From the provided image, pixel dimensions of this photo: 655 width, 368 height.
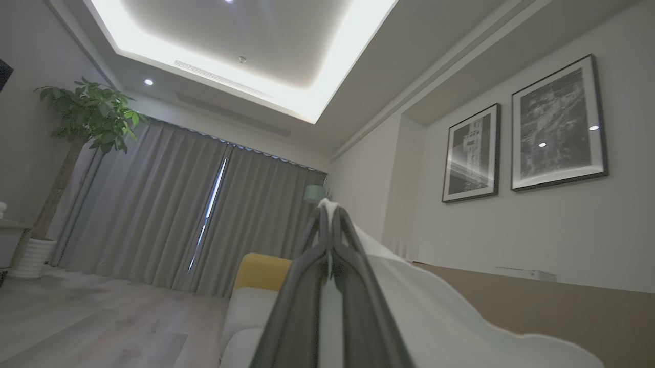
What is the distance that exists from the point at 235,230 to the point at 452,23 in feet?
10.331

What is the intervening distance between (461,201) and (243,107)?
2.688 meters

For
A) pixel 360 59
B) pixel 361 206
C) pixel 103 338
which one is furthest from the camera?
pixel 361 206

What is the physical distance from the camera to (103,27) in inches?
83.59

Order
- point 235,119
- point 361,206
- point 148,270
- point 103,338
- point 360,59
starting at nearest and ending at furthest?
point 103,338
point 360,59
point 361,206
point 148,270
point 235,119

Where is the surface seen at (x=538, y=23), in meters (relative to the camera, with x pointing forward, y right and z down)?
(1.290, 1.141, -0.936)

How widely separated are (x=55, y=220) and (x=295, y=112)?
2873 millimetres

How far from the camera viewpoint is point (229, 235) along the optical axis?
3.306m

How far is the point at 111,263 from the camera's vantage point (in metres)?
2.808

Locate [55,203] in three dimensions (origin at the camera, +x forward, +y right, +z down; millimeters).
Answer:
(2187, -2519, 71)

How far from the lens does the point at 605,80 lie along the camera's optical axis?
1.077m

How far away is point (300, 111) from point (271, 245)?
1.827 metres

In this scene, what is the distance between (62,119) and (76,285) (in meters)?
1.595

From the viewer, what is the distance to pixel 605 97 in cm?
105.8

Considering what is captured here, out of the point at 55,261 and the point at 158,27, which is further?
the point at 55,261

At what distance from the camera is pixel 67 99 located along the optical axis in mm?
2115

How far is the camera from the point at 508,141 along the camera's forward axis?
147.5cm

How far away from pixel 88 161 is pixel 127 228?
3.028ft

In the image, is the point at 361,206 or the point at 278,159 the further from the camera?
the point at 278,159

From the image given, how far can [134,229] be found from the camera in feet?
9.699

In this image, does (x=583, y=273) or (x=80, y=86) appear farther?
(x=80, y=86)

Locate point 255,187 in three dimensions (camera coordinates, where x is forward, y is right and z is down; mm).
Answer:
(3532, -1028, -108)

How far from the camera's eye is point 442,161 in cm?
197.6
